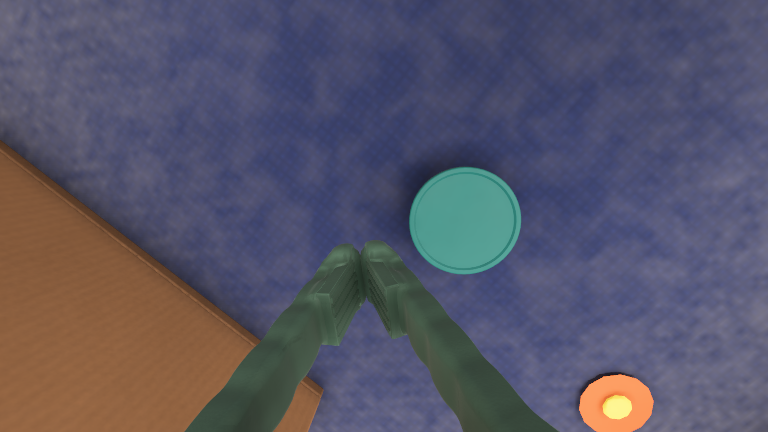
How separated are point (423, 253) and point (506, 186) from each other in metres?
0.109

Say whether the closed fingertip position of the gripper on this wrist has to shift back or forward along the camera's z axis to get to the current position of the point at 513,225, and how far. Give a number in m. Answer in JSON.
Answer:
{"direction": "forward", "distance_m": 0.173}

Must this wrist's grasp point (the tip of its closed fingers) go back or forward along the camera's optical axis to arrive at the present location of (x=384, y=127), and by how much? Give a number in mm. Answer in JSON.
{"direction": "forward", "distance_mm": 224}

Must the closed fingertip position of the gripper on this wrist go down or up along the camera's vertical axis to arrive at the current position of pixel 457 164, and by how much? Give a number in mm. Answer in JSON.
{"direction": "up", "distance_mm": 88}

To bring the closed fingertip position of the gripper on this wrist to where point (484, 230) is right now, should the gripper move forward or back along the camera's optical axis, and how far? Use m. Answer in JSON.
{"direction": "forward", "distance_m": 0.177}

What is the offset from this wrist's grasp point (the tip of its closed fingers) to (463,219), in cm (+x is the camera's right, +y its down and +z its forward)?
(9.3, -2.4, 17.7)

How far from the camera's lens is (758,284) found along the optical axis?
1.282 feet

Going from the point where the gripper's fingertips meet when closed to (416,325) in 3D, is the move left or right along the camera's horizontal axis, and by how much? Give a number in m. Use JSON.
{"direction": "right", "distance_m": 0.022}

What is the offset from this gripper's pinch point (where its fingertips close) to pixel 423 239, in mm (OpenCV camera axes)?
(53, -2, 185)

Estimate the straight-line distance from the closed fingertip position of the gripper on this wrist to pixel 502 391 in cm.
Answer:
10.1

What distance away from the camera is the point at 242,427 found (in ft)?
0.286

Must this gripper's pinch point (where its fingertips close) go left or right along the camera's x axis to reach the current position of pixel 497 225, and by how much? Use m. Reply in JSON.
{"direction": "right", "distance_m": 0.128}

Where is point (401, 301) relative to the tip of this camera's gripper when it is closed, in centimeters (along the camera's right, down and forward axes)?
(1.7, 0.6, -4.2)

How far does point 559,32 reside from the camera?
361mm

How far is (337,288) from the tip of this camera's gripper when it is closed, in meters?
0.037

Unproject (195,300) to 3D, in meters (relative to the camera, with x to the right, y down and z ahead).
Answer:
(-0.251, 0.113, 0.451)

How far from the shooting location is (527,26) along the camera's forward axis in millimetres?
363

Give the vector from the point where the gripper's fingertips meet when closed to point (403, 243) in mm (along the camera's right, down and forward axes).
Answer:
(35, 7, 249)

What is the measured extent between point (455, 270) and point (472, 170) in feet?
0.351

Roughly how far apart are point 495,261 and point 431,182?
0.352 ft
